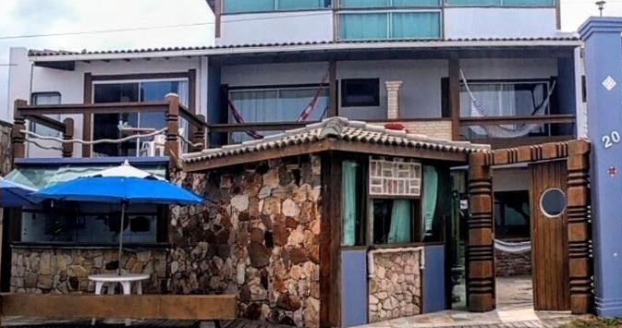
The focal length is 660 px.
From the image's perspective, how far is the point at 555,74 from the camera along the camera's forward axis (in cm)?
1748

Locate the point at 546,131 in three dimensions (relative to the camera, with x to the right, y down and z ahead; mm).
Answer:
(6338, -872, 17242)

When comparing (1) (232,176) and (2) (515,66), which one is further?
(2) (515,66)

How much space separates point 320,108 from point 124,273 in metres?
7.14

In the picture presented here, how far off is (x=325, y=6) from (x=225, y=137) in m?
4.65

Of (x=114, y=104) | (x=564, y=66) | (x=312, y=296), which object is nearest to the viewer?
(x=312, y=296)

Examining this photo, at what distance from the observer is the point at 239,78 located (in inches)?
728

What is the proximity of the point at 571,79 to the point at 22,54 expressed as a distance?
48.1 ft

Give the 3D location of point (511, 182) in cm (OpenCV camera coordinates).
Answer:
(560, 52, 1800)

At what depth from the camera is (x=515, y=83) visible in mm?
17696

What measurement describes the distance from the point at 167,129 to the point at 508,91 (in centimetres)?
948

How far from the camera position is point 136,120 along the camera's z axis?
59.3ft

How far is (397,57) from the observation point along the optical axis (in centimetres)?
1728

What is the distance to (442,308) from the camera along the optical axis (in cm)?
1147

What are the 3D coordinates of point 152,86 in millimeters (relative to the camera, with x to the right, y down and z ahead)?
(-4298, -2113, 18353)

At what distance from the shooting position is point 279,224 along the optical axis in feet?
34.6

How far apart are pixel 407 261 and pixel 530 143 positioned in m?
7.34

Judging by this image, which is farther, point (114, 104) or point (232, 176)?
point (114, 104)

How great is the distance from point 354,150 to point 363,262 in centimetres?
182

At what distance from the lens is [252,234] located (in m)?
11.0

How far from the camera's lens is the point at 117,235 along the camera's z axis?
13.8m

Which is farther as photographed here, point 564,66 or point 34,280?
point 564,66

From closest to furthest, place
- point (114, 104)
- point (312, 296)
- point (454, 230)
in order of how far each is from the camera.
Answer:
point (312, 296) → point (454, 230) → point (114, 104)
